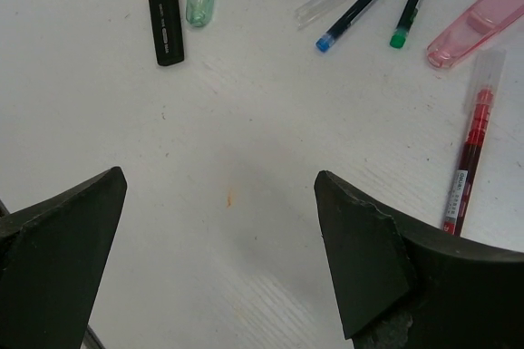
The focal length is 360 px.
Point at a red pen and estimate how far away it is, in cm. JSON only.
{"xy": [490, 61], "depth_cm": 22.5}
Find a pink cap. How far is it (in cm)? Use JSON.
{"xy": [500, 6], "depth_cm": 22.7}
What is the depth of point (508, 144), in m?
0.216
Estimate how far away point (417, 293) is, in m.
0.070
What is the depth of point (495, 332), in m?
0.054
